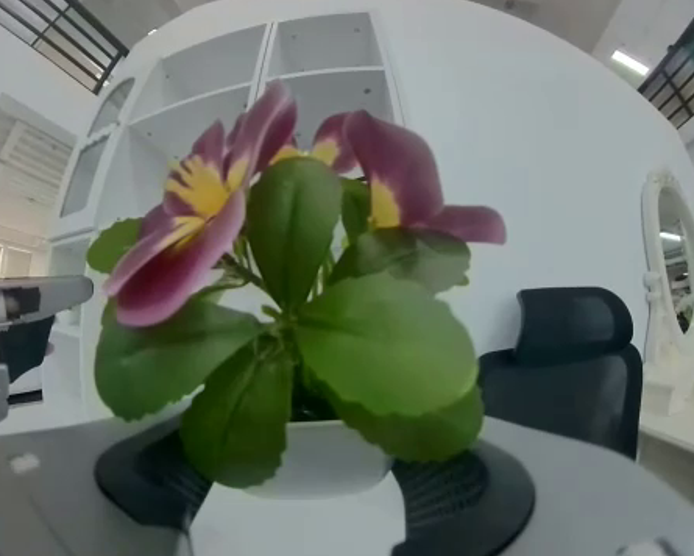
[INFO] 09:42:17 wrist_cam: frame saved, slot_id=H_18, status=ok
[request] Next, the distance between pixel 253,222 and the pink-and-yellow flowers at 272,180.
[reply] Approximately 1.3 cm.
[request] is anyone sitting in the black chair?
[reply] No, it's empty
[request] Give me the depth of the small white round pot at 301,463.
[reply] About 6.1 cm from the camera.
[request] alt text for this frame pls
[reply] Potted plant with pink-and-yellow flowers
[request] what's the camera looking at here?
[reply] A wide-angle close-up of a flowering plant in a white pot, with a black office chair, white shelves and an ornate white mirror in the background.
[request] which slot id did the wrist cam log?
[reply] H_18
